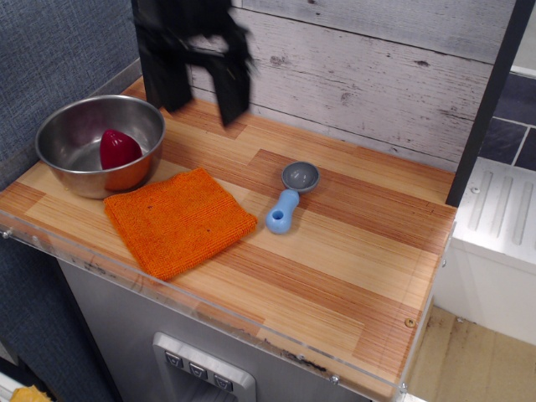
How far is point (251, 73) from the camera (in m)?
0.332
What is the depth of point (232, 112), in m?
0.348
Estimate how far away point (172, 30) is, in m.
0.340
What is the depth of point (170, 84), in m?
0.381
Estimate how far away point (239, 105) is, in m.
0.359
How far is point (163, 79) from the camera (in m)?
0.375
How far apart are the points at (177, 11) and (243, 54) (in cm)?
5.1
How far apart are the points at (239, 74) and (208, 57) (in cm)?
2.7
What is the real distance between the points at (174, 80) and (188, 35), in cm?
5.7
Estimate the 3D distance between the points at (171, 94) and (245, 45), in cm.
8.7
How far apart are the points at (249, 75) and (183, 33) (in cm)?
5.2
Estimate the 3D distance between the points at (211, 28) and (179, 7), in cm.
2.4
